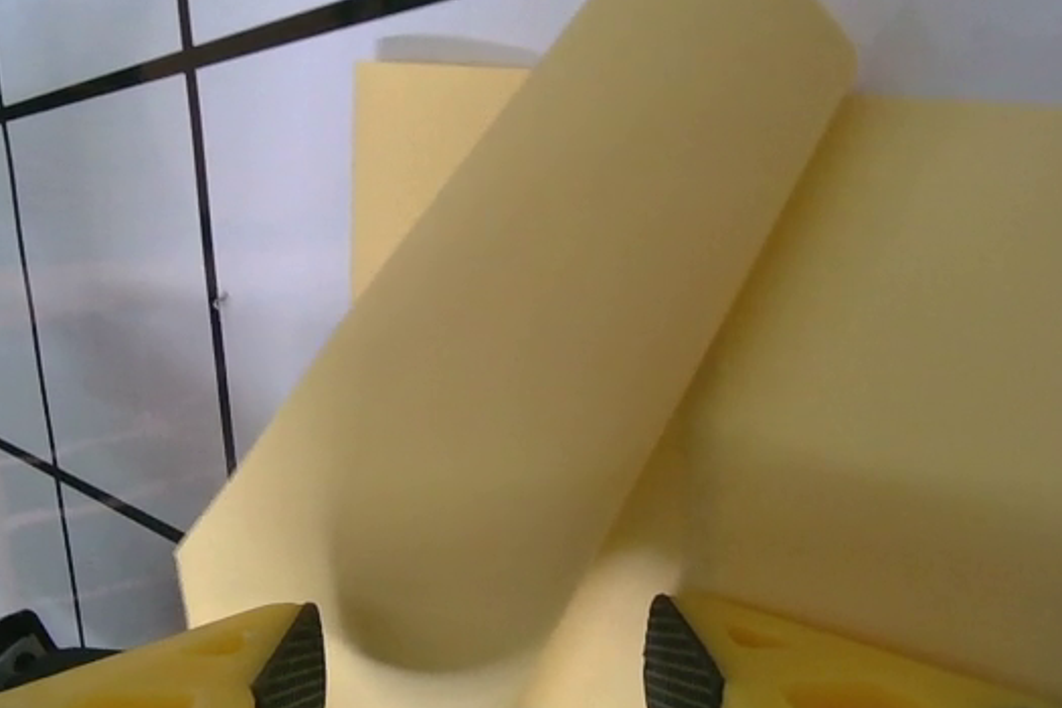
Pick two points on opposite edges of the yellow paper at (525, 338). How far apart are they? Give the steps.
Actual span ~ 3.4 cm
Opposite edges: (398, 247), (658, 434)
Span in the image = sqrt((658 - 398)**2 + (434 - 247)**2) = 320 px
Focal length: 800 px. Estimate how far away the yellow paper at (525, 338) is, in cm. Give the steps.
Distance from the camera = focal length * actual span / span in the image = 800 * 3.4 / 320 = 8.5 cm
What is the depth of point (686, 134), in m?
0.073
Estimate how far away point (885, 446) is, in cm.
7.5
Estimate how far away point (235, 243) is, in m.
0.144
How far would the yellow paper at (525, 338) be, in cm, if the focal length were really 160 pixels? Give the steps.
Distance from the camera = focal length * actual span / span in the image = 160 * 3.4 / 320 = 1.7 cm
